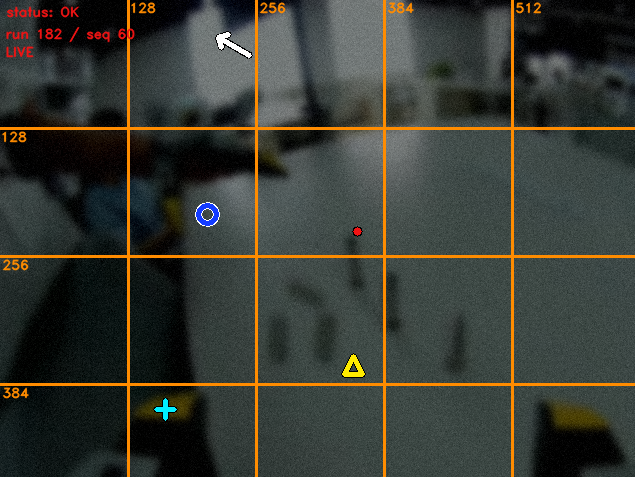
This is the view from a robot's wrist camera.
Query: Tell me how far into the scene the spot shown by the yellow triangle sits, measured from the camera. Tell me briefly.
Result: About 23 centimeters.
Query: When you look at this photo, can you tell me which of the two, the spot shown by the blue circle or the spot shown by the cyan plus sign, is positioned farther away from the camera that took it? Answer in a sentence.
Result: The spot shown by the blue circle is deeper.
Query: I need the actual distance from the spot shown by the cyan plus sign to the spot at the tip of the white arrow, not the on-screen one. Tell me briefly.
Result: About 466 centimeters.
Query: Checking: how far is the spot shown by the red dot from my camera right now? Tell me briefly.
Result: 42 centimeters from the camera.
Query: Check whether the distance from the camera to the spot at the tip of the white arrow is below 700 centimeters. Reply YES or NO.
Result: YES.
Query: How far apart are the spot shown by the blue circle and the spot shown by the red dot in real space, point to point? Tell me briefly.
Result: Somewhere around 33 centimeters.
